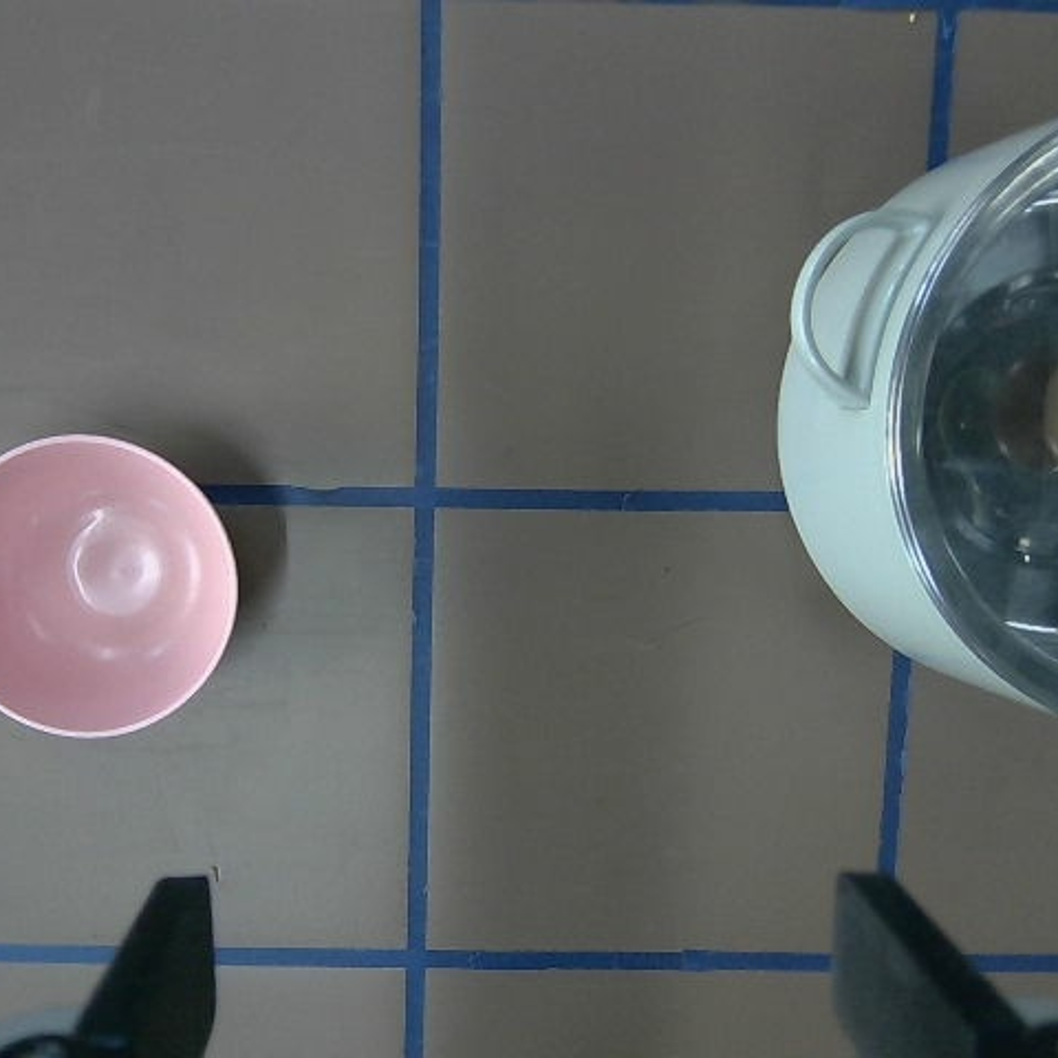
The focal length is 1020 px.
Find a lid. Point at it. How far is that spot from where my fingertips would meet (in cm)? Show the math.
Where the fingertips would meet: at (516, 898), depth ≈ 16.0 cm
Lid: at (1012, 408), depth ≈ 45.7 cm
Ahead = object depth − fingertip depth = 45.7 − 16.0 = 29.7 cm
Right of the fingertips ≈ 24.5 cm
Down from the fingertips ≈ -11.2 cm
Total distance = √(ahead² + right² + down²) = √(29.7² + 24.5² + (-11.2)²) = 40.1 cm
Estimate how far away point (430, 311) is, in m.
0.490
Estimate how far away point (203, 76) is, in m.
0.478
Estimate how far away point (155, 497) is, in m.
0.478
